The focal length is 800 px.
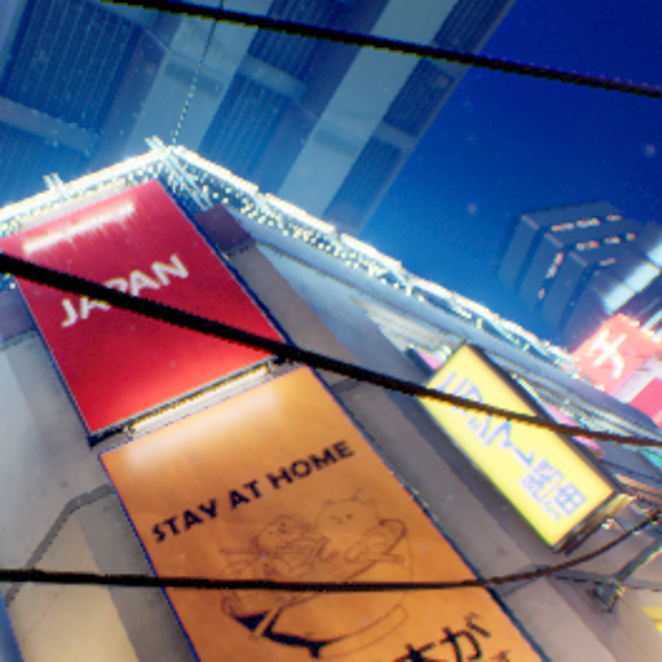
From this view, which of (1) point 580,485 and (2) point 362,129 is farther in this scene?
(2) point 362,129

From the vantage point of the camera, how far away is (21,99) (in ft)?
71.5

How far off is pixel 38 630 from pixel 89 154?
17626mm

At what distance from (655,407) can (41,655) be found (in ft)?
176

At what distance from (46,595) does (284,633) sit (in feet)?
9.85

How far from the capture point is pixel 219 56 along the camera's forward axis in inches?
887

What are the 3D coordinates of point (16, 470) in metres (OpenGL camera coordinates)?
(-3.89, -1.69, -9.29)

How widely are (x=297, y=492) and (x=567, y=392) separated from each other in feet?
38.9

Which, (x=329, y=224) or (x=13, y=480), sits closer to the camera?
(x=13, y=480)

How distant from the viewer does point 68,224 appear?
11.8 meters

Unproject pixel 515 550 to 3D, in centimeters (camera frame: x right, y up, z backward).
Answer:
(174, -216, -798)

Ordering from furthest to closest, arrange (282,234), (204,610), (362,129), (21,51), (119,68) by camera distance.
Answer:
(362,129), (119,68), (21,51), (282,234), (204,610)

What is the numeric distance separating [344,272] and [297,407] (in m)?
5.18

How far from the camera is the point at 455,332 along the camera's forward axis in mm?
15862

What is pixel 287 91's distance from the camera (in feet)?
84.7

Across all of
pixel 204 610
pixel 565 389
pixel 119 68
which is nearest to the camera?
pixel 204 610

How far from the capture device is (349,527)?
26.0 feet

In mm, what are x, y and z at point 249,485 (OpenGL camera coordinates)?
(-868, -1632, -8301)

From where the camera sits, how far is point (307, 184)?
26629 mm

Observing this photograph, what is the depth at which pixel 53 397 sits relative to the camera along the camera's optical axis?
9.57 meters

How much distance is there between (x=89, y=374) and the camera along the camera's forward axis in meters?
9.53

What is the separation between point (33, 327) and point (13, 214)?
303 cm

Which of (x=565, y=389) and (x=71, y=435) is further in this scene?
(x=565, y=389)
